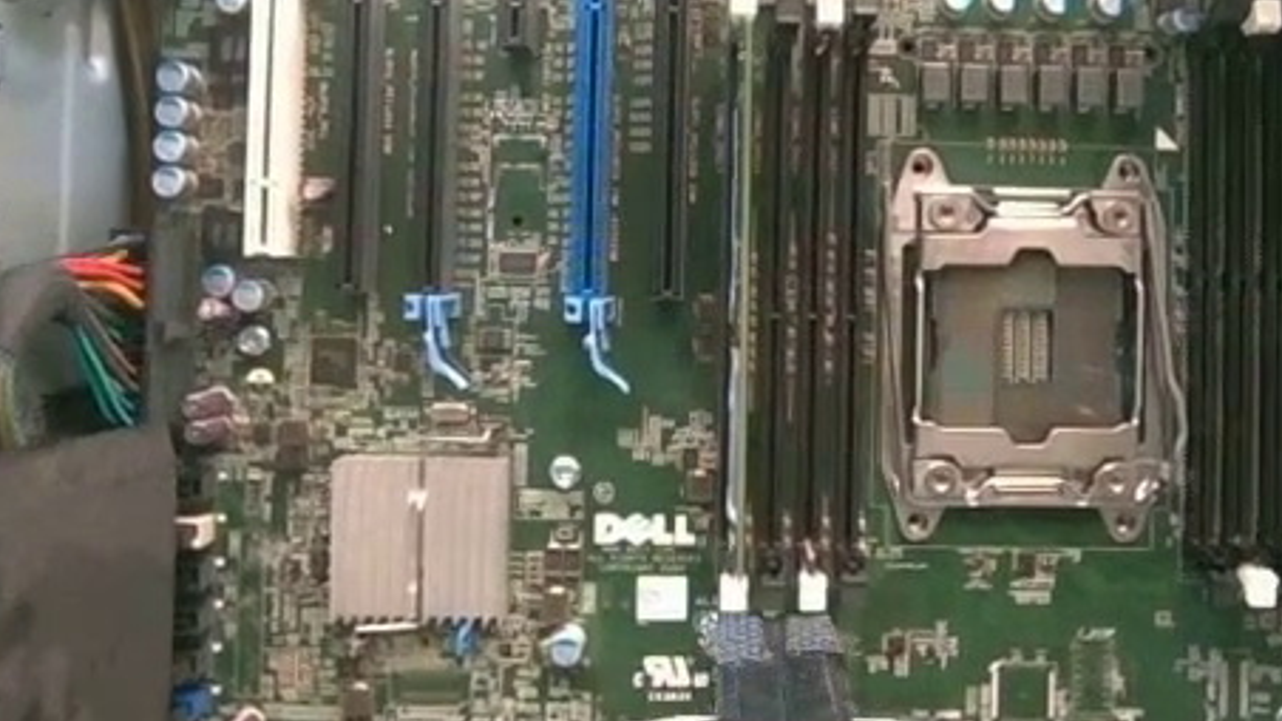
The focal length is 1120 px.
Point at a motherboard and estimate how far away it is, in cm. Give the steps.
Position in the image: (701, 188)
Edges: (202, 295), (1240, 295)
Span in the image = 1240 - 202 = 1038 px
True span: about 27.4 cm
Depth = focal length * true span / span in the image = 1120 * 27.4 / 1038 = 29.6 cm
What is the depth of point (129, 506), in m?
0.247
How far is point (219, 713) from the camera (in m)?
0.291
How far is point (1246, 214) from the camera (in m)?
0.299
